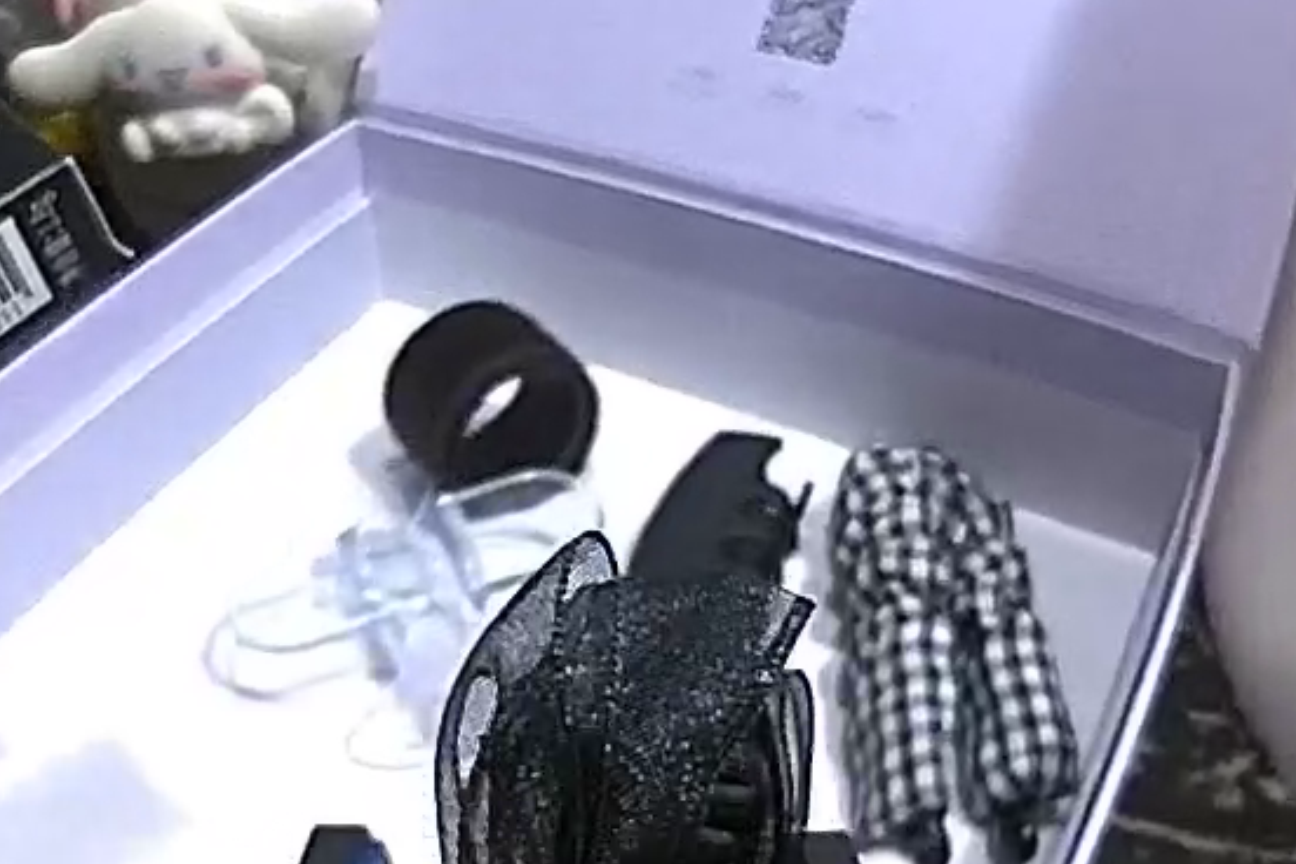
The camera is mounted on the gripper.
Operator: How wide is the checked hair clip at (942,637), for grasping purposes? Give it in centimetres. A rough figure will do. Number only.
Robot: 4
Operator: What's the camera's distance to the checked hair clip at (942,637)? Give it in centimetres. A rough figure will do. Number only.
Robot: 26
